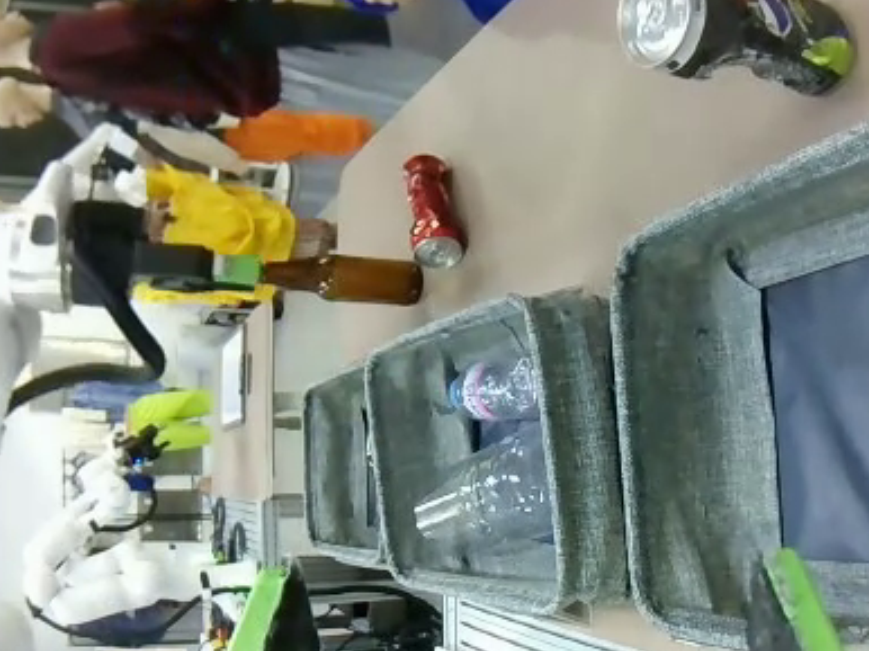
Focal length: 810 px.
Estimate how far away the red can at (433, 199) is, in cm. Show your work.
Actual size ~ 12.3 cm
Endpoints: (429, 157), (440, 267)
Size in the image = sqrt((440 - 429)**2 + (267 - 157)**2) = 111 px
Distance = focal length * actual size / size in the image = 810 * 12.3 / 111 = 89.8 cm
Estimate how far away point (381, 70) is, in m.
2.378
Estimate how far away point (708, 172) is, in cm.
52.1
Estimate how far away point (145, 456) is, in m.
2.556
